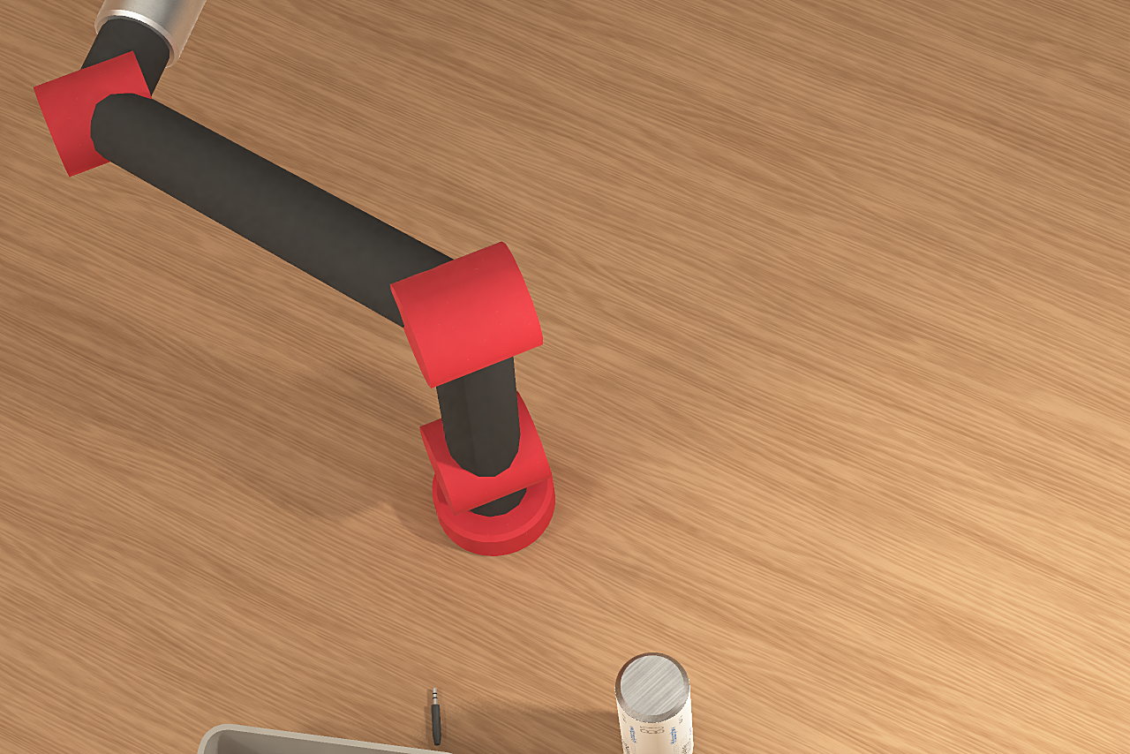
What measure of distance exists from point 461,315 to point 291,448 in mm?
461

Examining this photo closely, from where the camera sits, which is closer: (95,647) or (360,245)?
(360,245)

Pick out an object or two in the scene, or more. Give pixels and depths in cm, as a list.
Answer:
- can (654,705): 174.1 cm

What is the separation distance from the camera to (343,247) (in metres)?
1.656

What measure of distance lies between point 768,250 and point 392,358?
32.6cm

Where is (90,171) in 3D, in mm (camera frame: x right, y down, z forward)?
(-412, -178, 2143)

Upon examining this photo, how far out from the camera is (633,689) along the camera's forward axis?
1.748 meters

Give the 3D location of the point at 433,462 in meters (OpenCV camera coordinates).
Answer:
(-0.100, 0.065, 1.878)

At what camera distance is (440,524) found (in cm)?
195.4

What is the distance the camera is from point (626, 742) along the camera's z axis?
1810 mm

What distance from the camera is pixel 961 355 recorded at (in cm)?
200.4

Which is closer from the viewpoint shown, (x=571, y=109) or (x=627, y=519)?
(x=627, y=519)

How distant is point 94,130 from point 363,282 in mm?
305

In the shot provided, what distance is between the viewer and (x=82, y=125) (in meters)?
1.827

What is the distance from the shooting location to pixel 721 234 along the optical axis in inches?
81.57

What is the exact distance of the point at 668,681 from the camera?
68.86 inches

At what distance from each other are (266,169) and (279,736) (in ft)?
1.363
